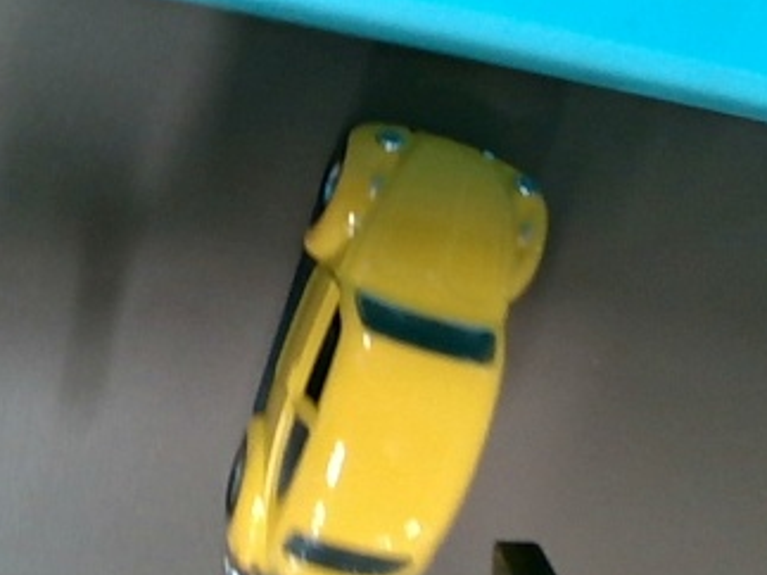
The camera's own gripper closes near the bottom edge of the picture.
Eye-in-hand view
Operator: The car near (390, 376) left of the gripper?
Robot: No
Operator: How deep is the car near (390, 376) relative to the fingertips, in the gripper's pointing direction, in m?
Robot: 0.021 m
